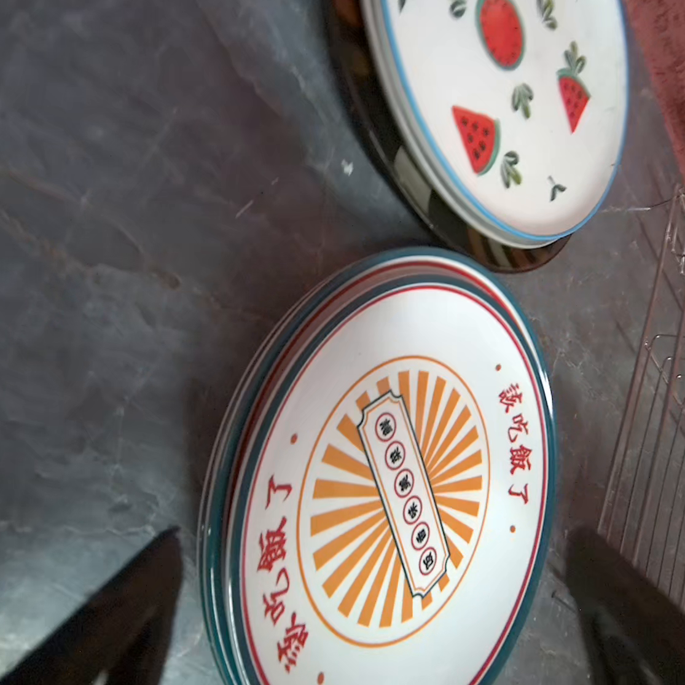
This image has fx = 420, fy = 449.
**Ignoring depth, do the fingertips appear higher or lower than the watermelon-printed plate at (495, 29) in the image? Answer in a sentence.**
In the image, the fingertips appear lower than the watermelon-printed plate at (495, 29).

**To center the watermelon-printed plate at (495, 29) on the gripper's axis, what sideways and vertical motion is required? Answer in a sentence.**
Shift it 6.6 centimeters right and 11.6 centimeters up.

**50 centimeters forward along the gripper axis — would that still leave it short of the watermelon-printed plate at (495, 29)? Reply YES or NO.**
NO.

